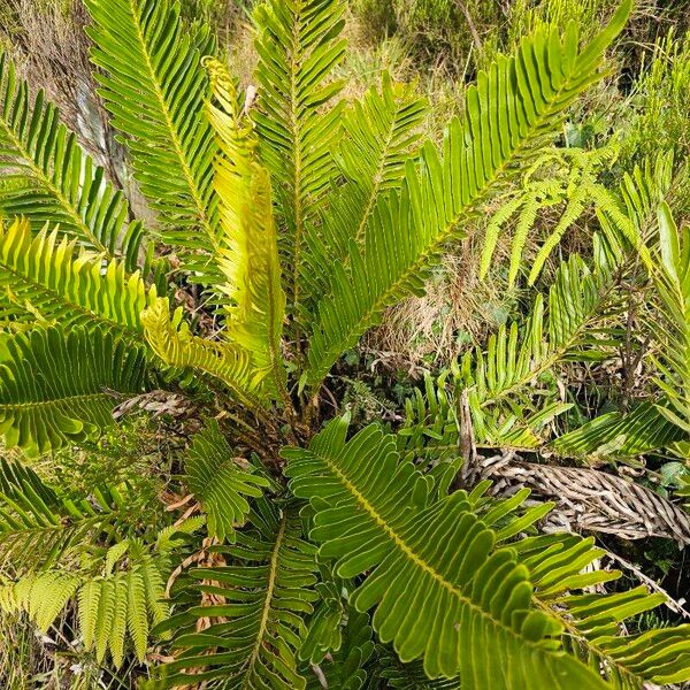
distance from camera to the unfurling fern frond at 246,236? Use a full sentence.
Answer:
From the viewpoint of this photo, the unfurling fern frond at 246,236 is 1.31 metres away.
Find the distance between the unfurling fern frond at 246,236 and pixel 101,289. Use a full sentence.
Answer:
The unfurling fern frond at 246,236 and pixel 101,289 sit about 0.33 metres from each other.
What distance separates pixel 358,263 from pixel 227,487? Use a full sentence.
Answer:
The distance separating pixel 358,263 and pixel 227,487 is roughly 0.40 metres.
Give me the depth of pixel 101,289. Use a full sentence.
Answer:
Seen from the camera, pixel 101,289 lies at a depth of 1.52 metres.
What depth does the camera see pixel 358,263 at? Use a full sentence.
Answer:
The distance from the camera to pixel 358,263 is 1.52 metres.
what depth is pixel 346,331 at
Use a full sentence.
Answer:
Seen from the camera, pixel 346,331 lies at a depth of 1.60 metres.
